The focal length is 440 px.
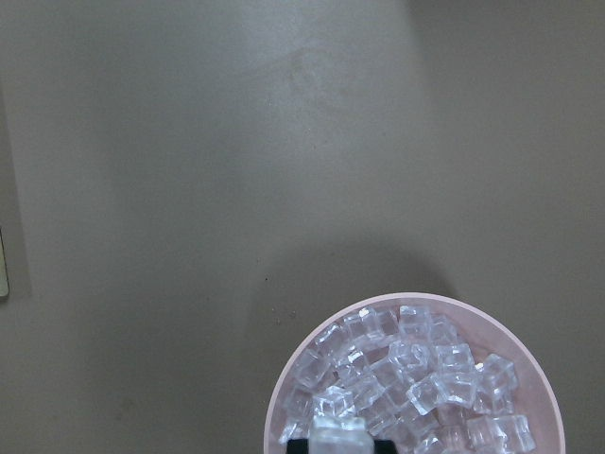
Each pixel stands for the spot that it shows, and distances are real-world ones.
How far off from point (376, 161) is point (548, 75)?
18.6 centimetres

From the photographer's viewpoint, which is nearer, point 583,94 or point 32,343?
point 32,343

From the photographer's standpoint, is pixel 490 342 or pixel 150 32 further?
pixel 150 32

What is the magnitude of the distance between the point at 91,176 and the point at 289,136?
187 millimetres

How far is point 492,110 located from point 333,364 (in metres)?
0.278

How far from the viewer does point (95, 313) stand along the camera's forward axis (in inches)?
15.34

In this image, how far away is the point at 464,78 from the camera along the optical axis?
1.363 feet

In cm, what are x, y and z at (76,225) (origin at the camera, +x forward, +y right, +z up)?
(39.8, -20.7, 0.0)

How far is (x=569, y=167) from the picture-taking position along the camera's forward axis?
407 millimetres

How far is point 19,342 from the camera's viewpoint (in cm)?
38.6

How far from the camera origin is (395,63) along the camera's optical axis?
0.417 metres

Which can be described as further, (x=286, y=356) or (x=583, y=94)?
(x=583, y=94)

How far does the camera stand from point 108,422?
1.245 ft

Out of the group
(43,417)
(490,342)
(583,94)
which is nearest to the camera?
(490,342)

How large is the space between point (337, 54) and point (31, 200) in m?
0.315

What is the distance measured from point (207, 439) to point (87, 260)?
191 millimetres

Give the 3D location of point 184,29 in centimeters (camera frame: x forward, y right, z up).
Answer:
(41.9, -11.4, 18.8)

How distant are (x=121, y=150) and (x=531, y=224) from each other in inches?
15.15

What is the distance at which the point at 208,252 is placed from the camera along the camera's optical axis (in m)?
0.396

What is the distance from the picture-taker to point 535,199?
1.326ft

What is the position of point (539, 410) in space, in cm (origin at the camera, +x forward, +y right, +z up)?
(30.4, 16.5, -12.9)

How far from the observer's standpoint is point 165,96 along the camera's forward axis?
0.412 metres

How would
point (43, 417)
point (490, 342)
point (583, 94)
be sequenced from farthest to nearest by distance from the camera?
point (583, 94), point (43, 417), point (490, 342)
